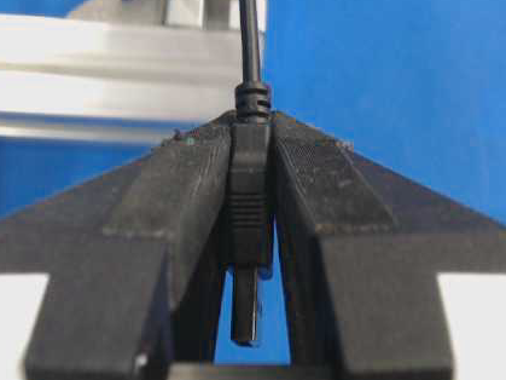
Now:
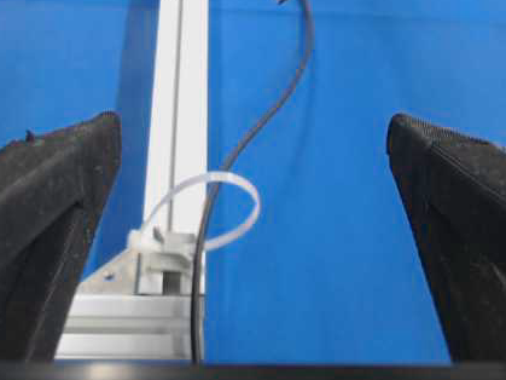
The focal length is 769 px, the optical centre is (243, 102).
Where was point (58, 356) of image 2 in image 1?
[52, 112]
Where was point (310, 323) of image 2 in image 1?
[409, 72]
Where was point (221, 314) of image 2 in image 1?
[285, 53]
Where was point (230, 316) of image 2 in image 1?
[297, 57]
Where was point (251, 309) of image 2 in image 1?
[327, 48]
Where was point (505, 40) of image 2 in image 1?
out of view
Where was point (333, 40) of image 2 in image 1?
out of view
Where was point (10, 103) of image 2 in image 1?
out of view
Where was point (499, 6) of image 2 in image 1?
out of view
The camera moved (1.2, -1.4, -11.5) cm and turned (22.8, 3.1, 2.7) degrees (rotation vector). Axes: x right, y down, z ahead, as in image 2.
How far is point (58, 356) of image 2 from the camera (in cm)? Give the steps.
Same point in image 1: (52, 112)
Lens distortion: small
Without the rotation = (52, 112) rotated by (-22.8, -3.1, -2.7) degrees = (-5, 452)
Parallax in y = 452 − 356 = 96 px
Pixels from centre = 452 − 102 = 350 px
Depth = (focal length × move down − pixels from centre × move ahead) ÷ parallax = (769 × (-1.4) − 350 × (-11.5)) ÷ 96 = (-1076.6 − (-4025)) ÷ 96 = 2948.4 ÷ 96 = 30.7 cm
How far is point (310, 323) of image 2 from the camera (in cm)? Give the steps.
Same point in image 1: (409, 72)
Lens distortion: small
Without the rotation = (409, 72) rotated by (-22.8, -3.1, -2.7) degrees = (381, 382)
Parallax in x = 381 − 310 = 71 px
Pixels from centre = 381 − 243 = 138 px
Depth = (focal length × move right − pixels from centre × move ahead) ÷ parallax = (769 × 1.2 − 138 × (-11.5)) ÷ 71 = (922.8 − (-1587)) ÷ 71 = 2509.8 ÷ 71 = 35.3 cm
